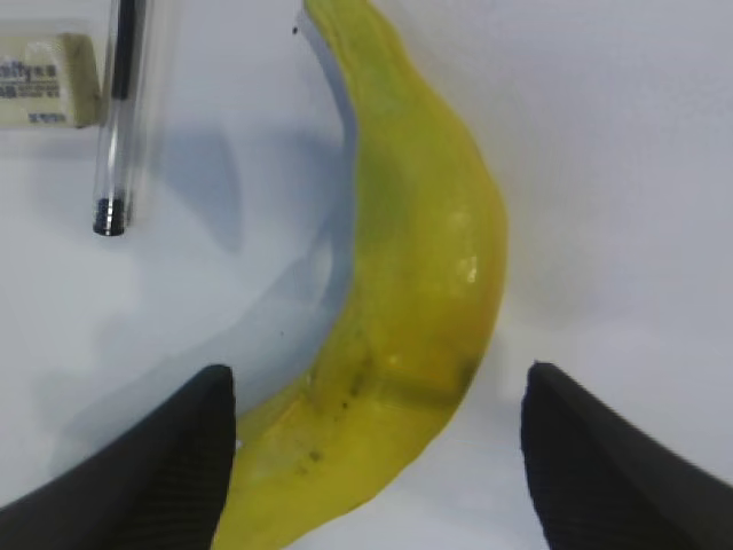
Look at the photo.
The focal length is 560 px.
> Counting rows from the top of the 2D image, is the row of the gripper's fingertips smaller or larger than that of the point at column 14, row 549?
The row number is smaller for the gripper's fingertips.
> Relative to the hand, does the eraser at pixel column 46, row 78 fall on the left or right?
Left, I think.
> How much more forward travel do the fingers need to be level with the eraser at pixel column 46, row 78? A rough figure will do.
About 4cm along the axis.
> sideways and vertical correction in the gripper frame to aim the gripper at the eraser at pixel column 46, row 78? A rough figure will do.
Move 8cm to the left and 6cm up.
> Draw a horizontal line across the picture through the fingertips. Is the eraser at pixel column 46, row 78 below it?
No.
